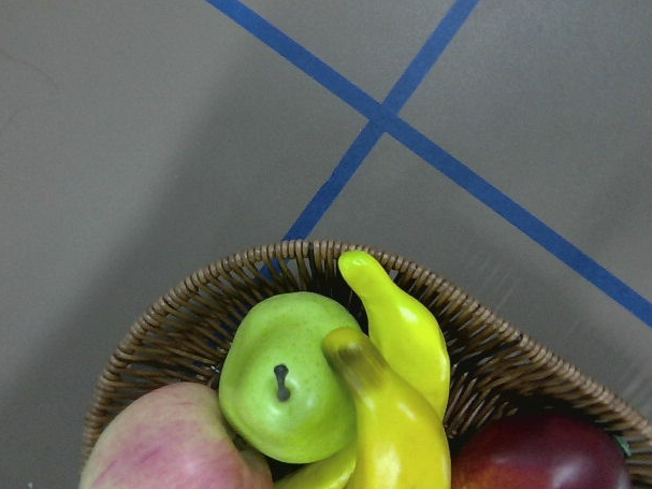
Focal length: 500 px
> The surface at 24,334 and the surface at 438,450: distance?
~241 mm
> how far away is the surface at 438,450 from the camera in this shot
It's 192 mm away.
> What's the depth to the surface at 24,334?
That's 289 mm.
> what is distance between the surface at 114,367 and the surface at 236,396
I'd say 80 mm.
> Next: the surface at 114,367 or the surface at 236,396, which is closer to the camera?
Going with the surface at 236,396.
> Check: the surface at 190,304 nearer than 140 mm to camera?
Nope.
